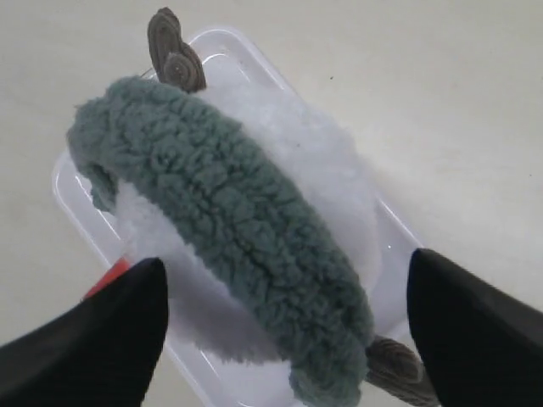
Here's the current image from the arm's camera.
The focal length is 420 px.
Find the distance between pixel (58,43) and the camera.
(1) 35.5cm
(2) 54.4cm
(1)
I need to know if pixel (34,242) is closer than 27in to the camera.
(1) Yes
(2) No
(1)
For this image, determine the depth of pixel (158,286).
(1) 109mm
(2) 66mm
(1)
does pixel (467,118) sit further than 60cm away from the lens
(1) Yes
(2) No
(2)
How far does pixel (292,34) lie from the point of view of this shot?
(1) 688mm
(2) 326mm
(2)
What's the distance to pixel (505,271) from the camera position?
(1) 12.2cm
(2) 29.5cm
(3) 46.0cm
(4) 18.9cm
(2)
